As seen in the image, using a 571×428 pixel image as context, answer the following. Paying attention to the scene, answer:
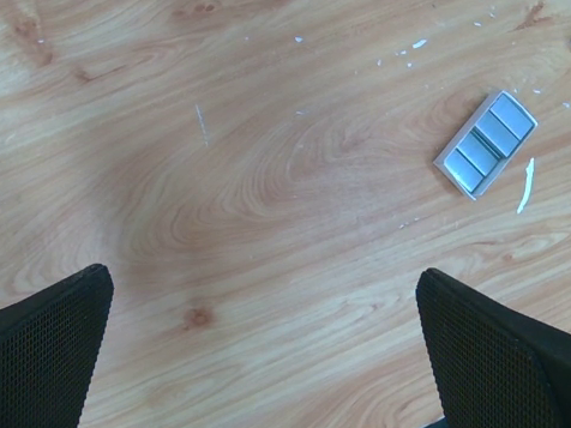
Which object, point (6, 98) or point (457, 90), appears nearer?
point (6, 98)

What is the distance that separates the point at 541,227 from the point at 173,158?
0.22m

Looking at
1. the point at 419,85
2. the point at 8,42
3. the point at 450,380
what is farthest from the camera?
the point at 419,85

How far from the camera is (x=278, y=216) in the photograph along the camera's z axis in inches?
11.33

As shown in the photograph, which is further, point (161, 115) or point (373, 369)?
point (373, 369)

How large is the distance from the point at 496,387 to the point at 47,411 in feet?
0.29

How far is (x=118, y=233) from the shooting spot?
27.1cm

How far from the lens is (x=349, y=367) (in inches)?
11.84

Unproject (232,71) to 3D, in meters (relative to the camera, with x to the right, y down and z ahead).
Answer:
(-0.029, -0.077, 0.278)

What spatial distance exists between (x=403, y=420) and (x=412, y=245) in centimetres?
10.4

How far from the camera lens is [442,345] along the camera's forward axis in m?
0.13

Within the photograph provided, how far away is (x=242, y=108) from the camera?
280 millimetres

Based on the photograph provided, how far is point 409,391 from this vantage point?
309 millimetres

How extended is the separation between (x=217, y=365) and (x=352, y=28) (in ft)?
0.66

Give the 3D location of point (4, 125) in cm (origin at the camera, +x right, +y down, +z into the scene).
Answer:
(-14.4, -4.5, 25.7)

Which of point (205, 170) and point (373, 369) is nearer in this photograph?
point (205, 170)

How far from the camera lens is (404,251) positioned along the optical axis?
11.93 inches

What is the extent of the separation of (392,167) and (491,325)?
20.4 cm

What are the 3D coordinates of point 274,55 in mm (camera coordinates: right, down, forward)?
(-7, -86, 282)

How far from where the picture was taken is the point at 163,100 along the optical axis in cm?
27.2

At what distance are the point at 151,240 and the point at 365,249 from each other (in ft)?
0.39

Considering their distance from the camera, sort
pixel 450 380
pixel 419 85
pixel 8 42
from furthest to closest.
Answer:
pixel 419 85 → pixel 8 42 → pixel 450 380

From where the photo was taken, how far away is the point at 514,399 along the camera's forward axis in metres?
0.09
